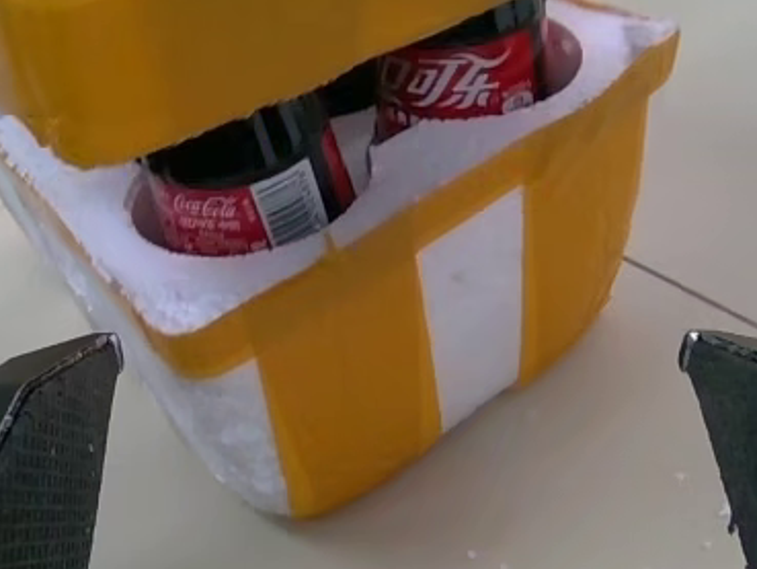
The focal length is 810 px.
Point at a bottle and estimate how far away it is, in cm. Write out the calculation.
Position in the image: (481, 66)
Endpoints: (377, 99), (545, 43)
Size in pixels = sqrt((545 - 377)**2 + (99 - 43)**2) = 177 px
Physical size ~ 4.6 cm
Distance = focal length * physical size / size in pixels = 810 * 4.6 / 177 = 21.1 cm
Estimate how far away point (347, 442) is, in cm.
22.0
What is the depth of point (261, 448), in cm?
20.5
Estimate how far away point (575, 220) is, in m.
0.226
